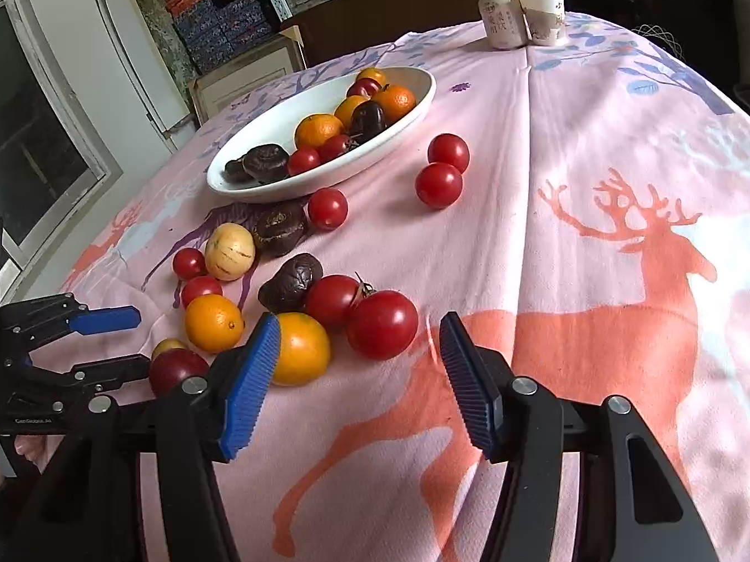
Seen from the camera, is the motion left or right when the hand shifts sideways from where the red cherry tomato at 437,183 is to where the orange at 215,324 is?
left
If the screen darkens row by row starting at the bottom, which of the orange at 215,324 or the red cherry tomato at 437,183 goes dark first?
the orange
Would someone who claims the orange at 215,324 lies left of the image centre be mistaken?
no
